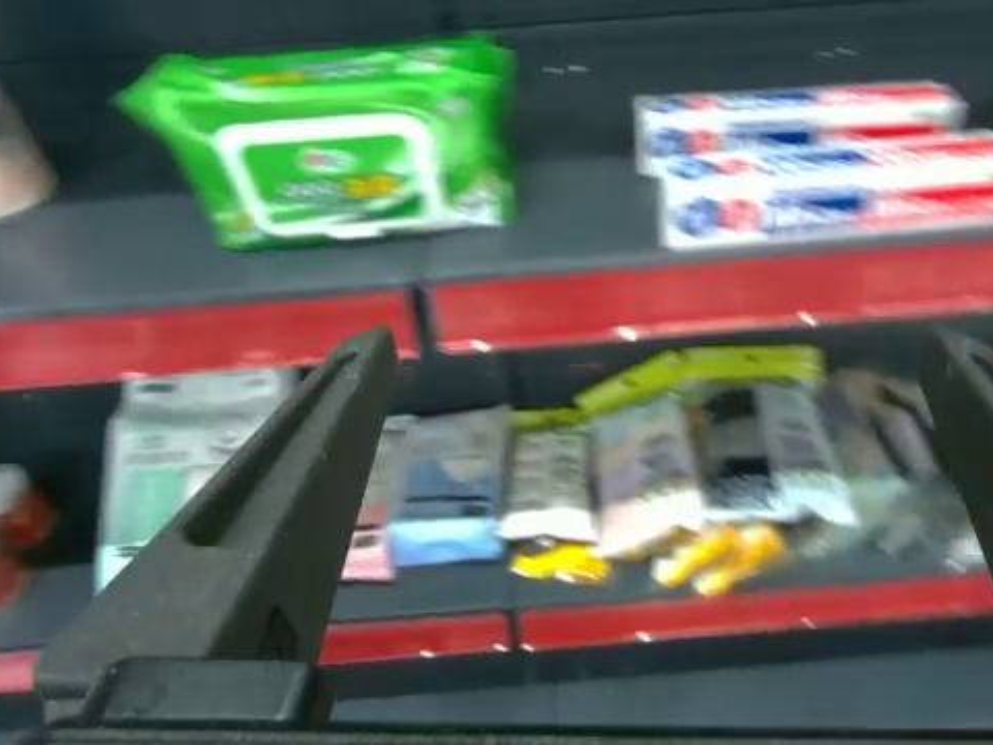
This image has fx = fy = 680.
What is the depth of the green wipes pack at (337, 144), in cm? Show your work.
Real size ~ 18.4 cm
Edges: (176, 155), (498, 134)
Apparent size = sqrt((498 - 176)**2 + (155 - 134)**2) = 323 px
Depth = focal length * real size / apparent size = 680 * 18.4 / 323 = 38.7 cm
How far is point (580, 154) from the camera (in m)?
0.517
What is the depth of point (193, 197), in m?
0.502
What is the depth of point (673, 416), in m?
0.747
